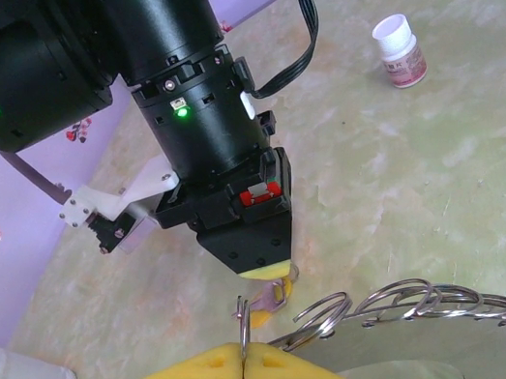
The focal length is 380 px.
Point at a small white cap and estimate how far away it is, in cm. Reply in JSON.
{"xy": [392, 34], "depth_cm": 27.9}
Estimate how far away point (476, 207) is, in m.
0.223
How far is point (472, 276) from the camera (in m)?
0.205
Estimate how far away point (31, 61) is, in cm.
16.8
